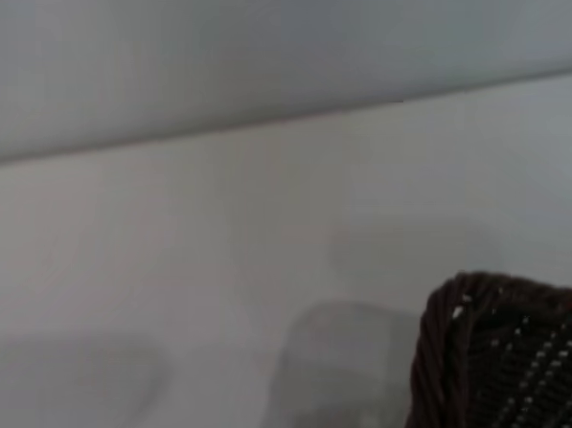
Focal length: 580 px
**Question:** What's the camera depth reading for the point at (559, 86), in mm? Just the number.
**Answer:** 389

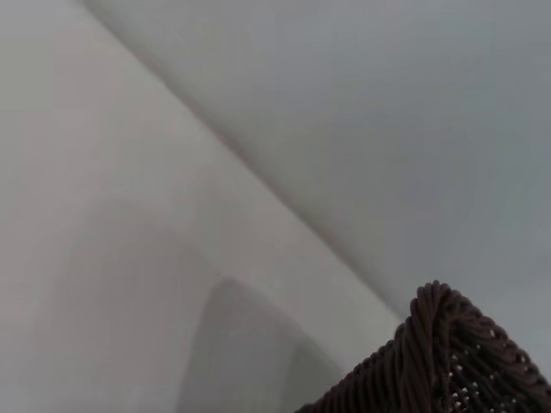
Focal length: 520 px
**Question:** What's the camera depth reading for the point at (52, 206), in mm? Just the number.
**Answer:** 244

